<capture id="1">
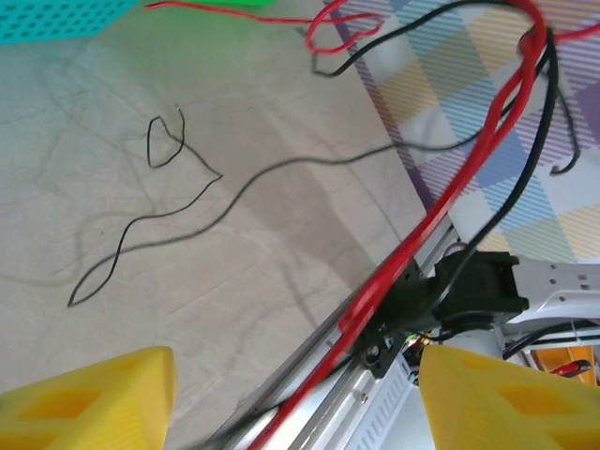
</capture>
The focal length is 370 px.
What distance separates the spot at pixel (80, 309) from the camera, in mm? approximately 239 mm
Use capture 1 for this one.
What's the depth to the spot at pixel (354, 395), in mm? approximately 385 mm
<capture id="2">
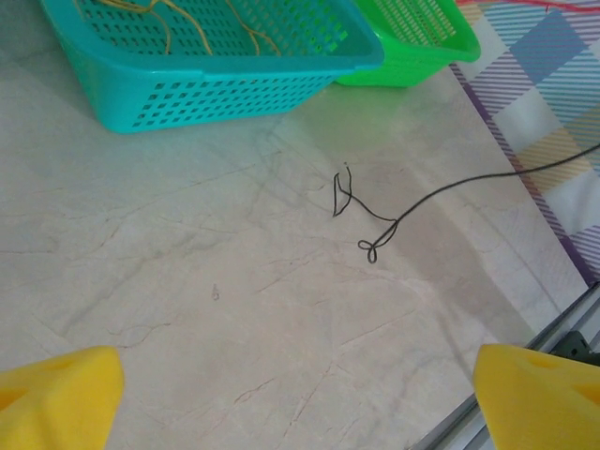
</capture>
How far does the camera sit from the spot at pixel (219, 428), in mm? approximately 225 mm
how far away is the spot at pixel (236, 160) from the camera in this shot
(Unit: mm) approximately 327 mm
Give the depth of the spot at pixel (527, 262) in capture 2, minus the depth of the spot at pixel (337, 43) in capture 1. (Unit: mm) -109 mm
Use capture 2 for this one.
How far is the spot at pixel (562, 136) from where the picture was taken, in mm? approximately 637 mm
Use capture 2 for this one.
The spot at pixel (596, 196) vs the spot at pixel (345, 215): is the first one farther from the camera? yep
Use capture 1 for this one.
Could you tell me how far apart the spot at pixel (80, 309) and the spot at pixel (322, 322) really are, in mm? approximately 230 mm
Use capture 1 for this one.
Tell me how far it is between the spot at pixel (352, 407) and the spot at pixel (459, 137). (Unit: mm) approximately 503 mm
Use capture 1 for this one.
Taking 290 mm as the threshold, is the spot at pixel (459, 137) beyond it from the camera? yep
